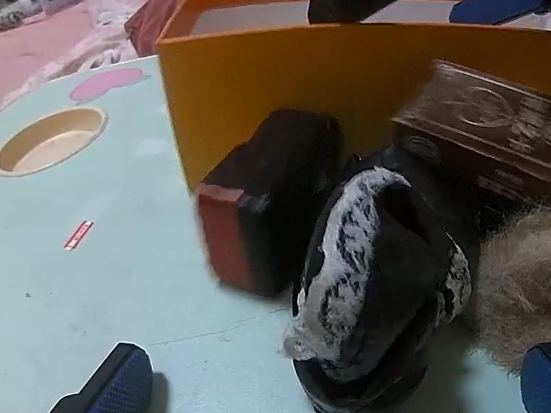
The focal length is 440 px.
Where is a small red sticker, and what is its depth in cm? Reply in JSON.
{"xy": [78, 234], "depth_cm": 15.8}
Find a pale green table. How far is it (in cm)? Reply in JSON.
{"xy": [3, 301], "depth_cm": 12.9}
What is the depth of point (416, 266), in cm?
8.4
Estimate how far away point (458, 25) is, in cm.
14.8
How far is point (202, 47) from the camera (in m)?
0.140
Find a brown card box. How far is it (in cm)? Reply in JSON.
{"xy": [501, 136], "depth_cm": 12.3}
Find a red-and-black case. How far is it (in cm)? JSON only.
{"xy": [266, 200], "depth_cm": 11.7}
